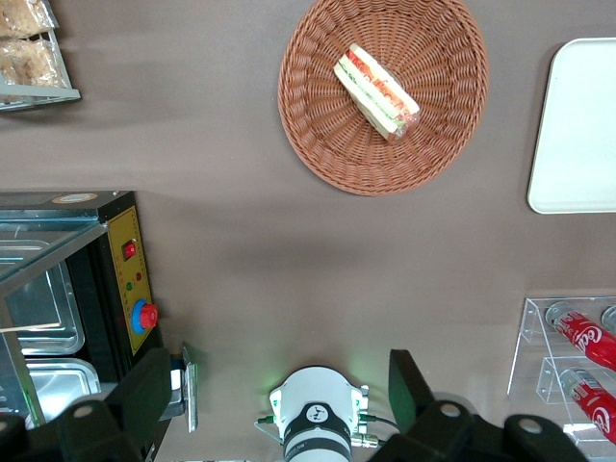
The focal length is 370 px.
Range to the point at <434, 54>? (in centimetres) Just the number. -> 54.3
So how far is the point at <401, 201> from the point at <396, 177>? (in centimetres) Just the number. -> 6.3
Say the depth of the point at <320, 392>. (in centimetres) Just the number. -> 68.0
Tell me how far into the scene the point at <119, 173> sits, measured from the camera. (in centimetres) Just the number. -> 61.5
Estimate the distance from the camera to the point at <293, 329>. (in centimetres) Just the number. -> 71.8
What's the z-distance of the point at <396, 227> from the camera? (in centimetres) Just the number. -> 64.8
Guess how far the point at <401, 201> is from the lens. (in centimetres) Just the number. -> 63.2
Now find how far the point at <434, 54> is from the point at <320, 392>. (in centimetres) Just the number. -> 59.1
